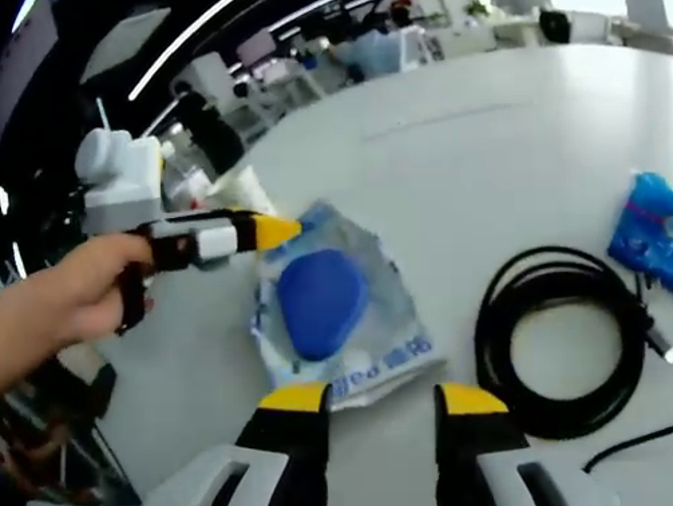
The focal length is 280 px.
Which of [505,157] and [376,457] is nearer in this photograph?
[376,457]

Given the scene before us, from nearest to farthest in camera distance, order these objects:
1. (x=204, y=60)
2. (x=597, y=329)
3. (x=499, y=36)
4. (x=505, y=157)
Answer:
(x=597, y=329) → (x=505, y=157) → (x=499, y=36) → (x=204, y=60)

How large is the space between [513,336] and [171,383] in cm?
32.6

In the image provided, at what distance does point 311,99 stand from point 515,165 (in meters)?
2.207

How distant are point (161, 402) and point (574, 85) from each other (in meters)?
0.784

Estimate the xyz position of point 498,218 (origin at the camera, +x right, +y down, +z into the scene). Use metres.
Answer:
(0.129, -0.028, 0.199)

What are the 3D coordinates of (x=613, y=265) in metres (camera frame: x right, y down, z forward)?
(0.181, 0.007, 0.120)

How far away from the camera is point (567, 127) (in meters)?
0.235

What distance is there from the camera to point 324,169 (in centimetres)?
42.6

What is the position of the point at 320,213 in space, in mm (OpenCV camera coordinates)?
(-17, -41, 291)

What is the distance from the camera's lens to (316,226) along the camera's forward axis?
29.0cm

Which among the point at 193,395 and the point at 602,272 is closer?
the point at 602,272

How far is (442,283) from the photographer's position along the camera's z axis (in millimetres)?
186

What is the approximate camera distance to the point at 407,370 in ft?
0.455

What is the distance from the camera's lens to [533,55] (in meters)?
0.503

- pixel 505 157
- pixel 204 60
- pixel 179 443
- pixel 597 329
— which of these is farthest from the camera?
pixel 204 60

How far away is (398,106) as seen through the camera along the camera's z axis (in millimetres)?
511

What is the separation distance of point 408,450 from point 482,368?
6.0cm

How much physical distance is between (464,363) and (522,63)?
0.738 meters

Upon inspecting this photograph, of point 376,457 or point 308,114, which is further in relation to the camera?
point 308,114

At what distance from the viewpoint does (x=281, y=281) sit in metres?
0.255

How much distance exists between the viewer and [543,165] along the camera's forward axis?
8.44 inches

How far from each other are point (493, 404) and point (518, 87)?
536 mm
